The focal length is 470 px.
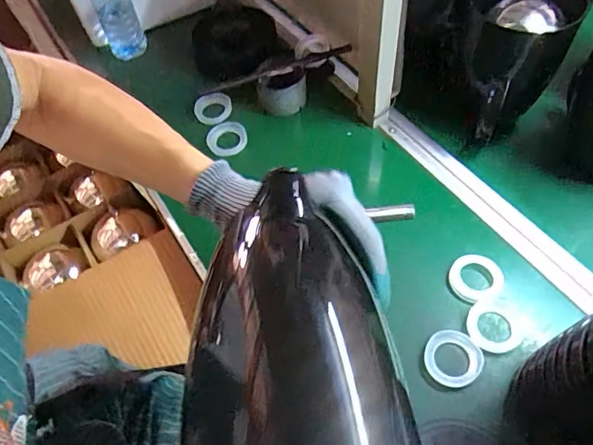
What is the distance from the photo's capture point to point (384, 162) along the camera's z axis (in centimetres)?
65.5

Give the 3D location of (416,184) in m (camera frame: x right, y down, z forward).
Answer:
(0.163, -0.051, 0.636)

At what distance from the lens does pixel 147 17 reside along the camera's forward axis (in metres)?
0.971

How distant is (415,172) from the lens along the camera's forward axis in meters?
0.646

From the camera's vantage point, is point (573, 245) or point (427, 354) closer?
point (427, 354)

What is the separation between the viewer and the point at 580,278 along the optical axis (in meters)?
0.556

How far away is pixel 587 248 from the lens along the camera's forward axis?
2.061ft

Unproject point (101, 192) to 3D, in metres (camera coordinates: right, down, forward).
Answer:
(-0.322, -0.049, 0.778)

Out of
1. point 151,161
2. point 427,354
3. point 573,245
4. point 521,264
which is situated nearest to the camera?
point 151,161

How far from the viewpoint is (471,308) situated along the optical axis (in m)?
0.527

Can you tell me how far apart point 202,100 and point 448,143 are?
374 mm

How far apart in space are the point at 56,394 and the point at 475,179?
0.540 meters

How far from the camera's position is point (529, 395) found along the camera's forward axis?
465 millimetres

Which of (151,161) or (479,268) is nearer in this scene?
(151,161)

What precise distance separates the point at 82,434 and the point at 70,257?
0.385m

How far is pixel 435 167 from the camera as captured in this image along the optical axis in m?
0.660

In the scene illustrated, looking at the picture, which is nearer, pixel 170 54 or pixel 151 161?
pixel 151 161

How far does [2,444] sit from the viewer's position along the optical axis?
0.901 feet

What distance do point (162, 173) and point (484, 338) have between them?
381 millimetres

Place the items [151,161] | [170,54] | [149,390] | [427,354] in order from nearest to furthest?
1. [151,161]
2. [149,390]
3. [427,354]
4. [170,54]

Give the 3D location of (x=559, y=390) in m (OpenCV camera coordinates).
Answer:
(0.250, 0.160, 0.445)

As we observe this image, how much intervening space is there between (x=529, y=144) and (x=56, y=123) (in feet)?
1.821

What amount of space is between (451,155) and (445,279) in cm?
18.9
